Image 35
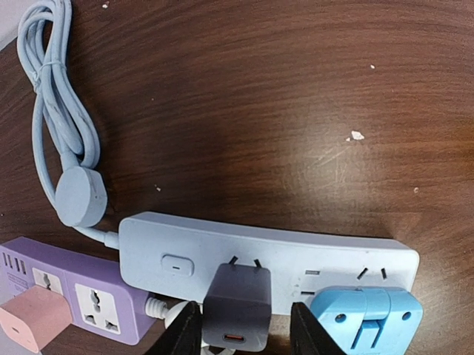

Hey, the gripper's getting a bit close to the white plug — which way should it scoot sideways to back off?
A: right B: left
A
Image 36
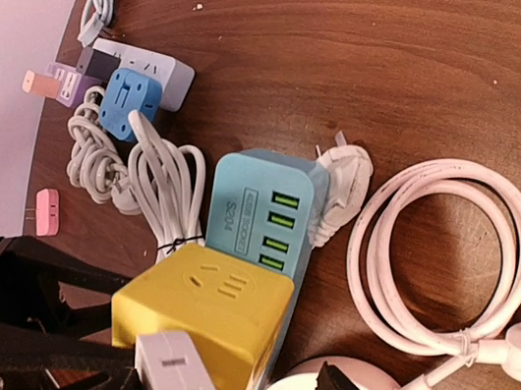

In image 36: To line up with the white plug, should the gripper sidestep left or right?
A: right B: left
A
